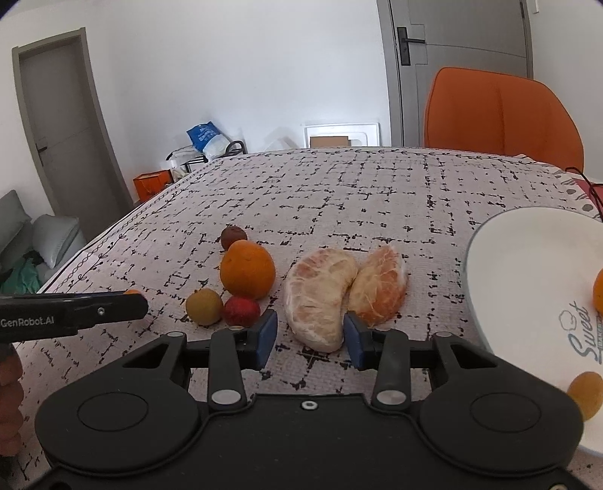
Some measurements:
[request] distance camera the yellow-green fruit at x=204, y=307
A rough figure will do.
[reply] The image puts the yellow-green fruit at x=204, y=307 at a depth of 7 inches.
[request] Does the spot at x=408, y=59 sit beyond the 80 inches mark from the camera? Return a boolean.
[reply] false
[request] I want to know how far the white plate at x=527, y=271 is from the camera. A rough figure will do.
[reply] The white plate at x=527, y=271 sits 6 inches from the camera.
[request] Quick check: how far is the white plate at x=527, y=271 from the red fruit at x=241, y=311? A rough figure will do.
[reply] The real-world distance between the white plate at x=527, y=271 and the red fruit at x=241, y=311 is approximately 8 inches.
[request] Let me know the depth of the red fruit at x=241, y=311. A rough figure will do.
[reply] The red fruit at x=241, y=311 has a depth from the camera of 7 inches.
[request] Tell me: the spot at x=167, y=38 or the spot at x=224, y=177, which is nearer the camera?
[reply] Of the spot at x=167, y=38 and the spot at x=224, y=177, the one in front from the camera's view is the spot at x=224, y=177.
